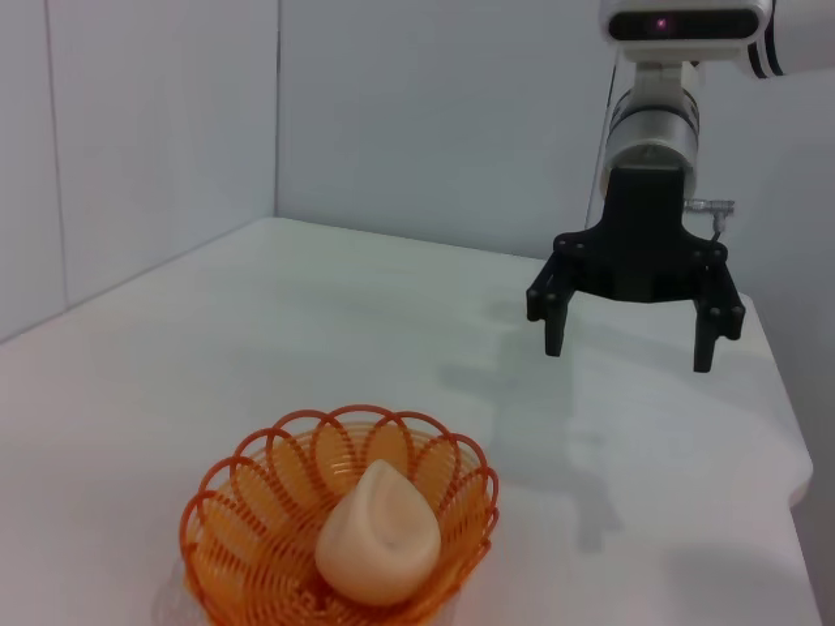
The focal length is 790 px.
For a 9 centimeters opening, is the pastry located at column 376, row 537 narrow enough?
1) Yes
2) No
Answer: 1
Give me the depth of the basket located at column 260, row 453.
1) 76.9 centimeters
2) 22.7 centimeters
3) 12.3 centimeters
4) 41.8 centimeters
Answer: 4
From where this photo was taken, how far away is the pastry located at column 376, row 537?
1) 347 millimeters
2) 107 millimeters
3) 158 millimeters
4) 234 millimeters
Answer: 1
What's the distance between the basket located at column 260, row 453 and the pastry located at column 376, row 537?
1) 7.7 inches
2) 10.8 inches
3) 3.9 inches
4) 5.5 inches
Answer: 3
